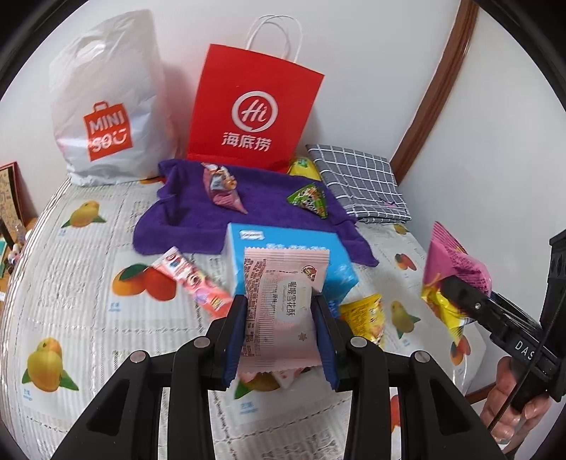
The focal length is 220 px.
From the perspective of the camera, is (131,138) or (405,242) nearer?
(131,138)

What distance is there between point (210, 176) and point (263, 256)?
0.821 ft

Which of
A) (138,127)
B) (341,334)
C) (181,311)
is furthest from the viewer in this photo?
(138,127)

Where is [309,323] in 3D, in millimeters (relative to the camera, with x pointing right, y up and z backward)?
(15, -40, -106)

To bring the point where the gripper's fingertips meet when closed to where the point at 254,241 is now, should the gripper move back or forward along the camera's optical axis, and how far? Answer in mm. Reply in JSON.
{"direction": "forward", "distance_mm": 108}

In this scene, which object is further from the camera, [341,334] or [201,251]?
[201,251]

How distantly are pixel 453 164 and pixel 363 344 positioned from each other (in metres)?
0.751

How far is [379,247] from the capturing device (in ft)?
1.427

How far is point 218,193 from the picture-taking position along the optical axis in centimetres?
32.7

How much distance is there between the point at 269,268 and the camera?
116mm

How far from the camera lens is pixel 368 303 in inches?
9.32

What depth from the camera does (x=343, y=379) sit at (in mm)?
61

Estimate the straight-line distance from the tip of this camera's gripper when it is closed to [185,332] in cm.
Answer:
12.8

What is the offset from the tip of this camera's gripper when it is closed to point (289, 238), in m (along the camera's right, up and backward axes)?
(0.013, 0.044, -0.131)

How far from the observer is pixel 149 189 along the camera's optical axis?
1.088 ft

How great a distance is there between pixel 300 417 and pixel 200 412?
0.177 metres

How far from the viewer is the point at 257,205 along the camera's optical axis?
39.2 cm

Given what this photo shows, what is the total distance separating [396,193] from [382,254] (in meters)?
0.331

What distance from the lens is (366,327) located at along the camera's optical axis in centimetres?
22.9

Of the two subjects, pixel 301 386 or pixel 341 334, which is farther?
pixel 301 386

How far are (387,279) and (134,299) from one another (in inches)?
15.69

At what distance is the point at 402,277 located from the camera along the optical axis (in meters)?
0.383

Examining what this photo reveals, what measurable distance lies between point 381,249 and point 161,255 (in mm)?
415

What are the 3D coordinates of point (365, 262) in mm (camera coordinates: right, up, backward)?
(156, -30, -372)

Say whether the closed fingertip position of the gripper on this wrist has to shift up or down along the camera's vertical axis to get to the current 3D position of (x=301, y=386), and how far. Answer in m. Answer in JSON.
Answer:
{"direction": "down", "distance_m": 0.109}

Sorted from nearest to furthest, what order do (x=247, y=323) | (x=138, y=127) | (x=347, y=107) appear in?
1. (x=247, y=323)
2. (x=138, y=127)
3. (x=347, y=107)

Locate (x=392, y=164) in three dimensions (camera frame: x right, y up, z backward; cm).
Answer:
(42.5, 30.3, -69.3)
